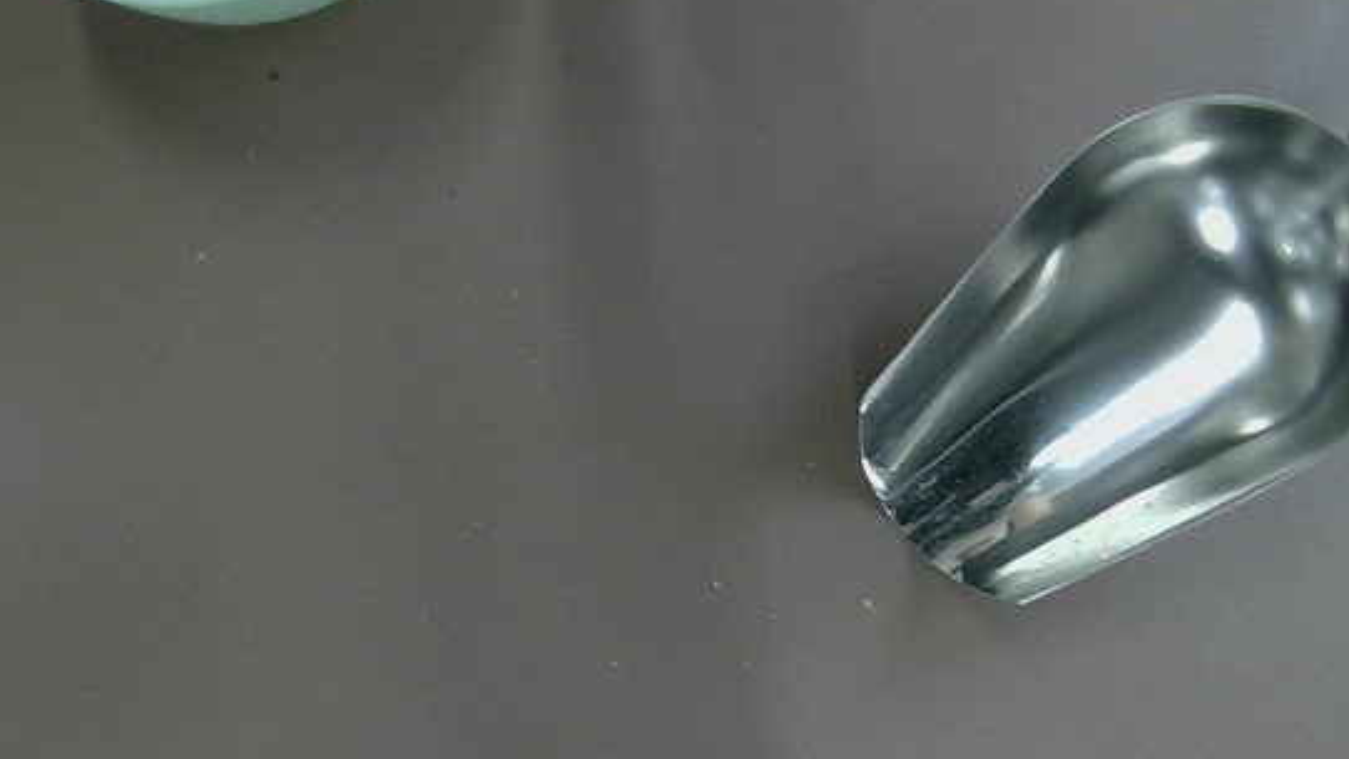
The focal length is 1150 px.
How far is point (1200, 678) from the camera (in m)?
0.32
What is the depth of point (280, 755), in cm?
33.6
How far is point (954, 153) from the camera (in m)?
0.33
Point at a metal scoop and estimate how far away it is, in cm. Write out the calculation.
Pixel: (1190, 307)
Opposite edges: (1175, 105), (1340, 435)
Span in the image = sqrt((1340 - 1175)^2 + (435 - 105)^2) = 369 px
Actual span: about 9.1 cm
Distance = focal length * actual span / span in the image = 1150 * 9.1 / 369 = 28.4 cm
